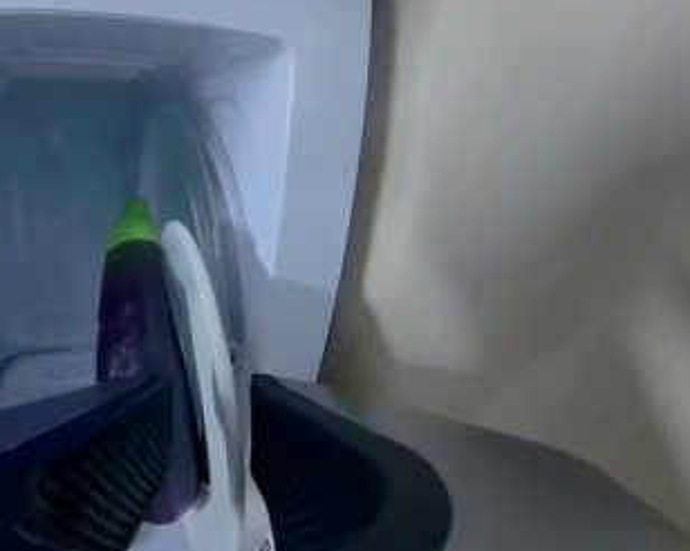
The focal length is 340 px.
### Give the depth of the spot at x=240, y=249 relative to the camera. (in cm) Reply in plain English.
The distance between the lens and the spot at x=240, y=249 is 12.9cm.

### How far is the spot at x=393, y=122 from me, looking through this camera (cm)? Reply in plain English.
The camera is separated from the spot at x=393, y=122 by 12.2cm.

### Tell me the distance from the viewpoint to the spot at x=449, y=348. (in cm) Reply in plain English.
The range from the camera to the spot at x=449, y=348 is 12.1cm.

### I need the actual distance from the spot at x=393, y=122 to the spot at x=346, y=346, not the on-screen one. (in cm) Reply in plain English.
distance from the spot at x=393, y=122 to the spot at x=346, y=346 is roughly 9.5cm

